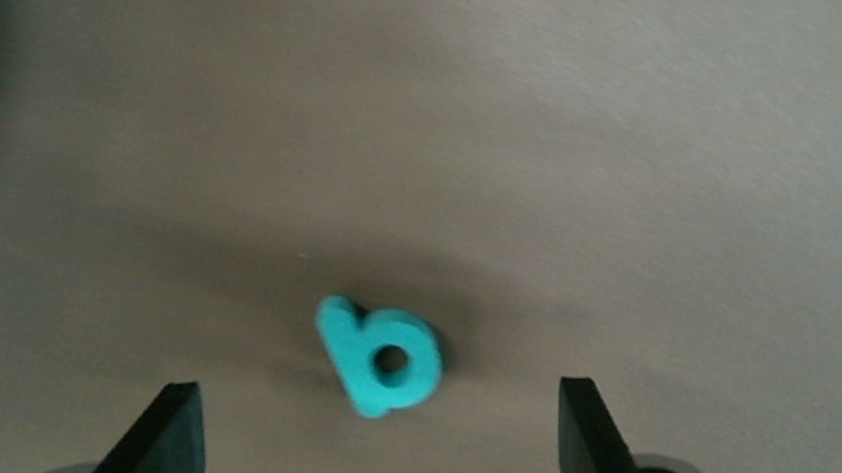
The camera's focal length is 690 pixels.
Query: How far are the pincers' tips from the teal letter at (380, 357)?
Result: Measured at the fingertips, my distance to the teal letter at (380, 357) is 17 millimeters.
